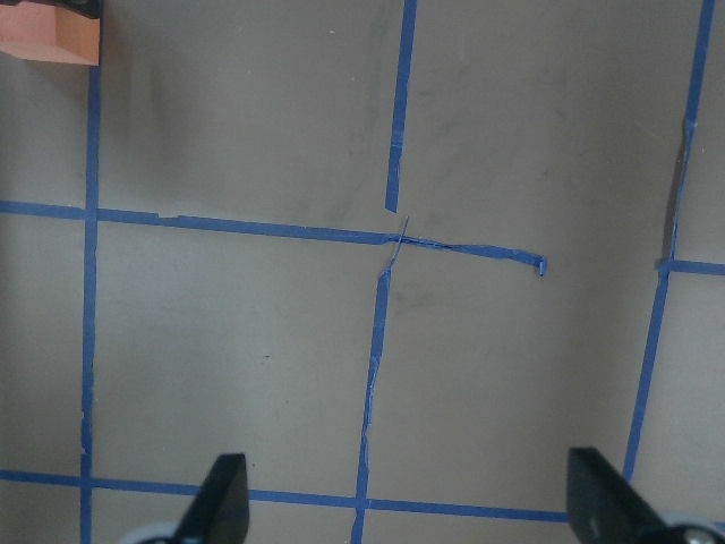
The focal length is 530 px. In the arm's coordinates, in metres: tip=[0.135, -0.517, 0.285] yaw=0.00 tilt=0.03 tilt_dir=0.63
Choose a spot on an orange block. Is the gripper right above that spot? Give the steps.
Orange block: at (36, 31)
Where the gripper would land: (372, 313)
Offset right in the picture: about -0.224 m
Offset up in the picture: about 0.211 m
Picture right, in the arm's axes = (cos(yaw), sin(yaw)) = (cos(0.00), sin(0.00)) = (1.000, 0.000)
Picture up, in the arm's axes = (-sin(yaw), cos(yaw)) = (0.000, 1.000)
Move = offset right * picture right + offset up * picture up = -0.224 * (1.000, 0.000) + 0.211 * (0.000, 1.000) = (-0.224, 0.211) m
Target = tip + move = (0.135, -0.517) + (-0.224, 0.211) = (-0.089, -0.306) m
Length of the move = sqrt((-0.224)^2 + 0.211^2) = 0.308 m
Lined up (within 0.02 m)? 0.308 >= 0.02, so no
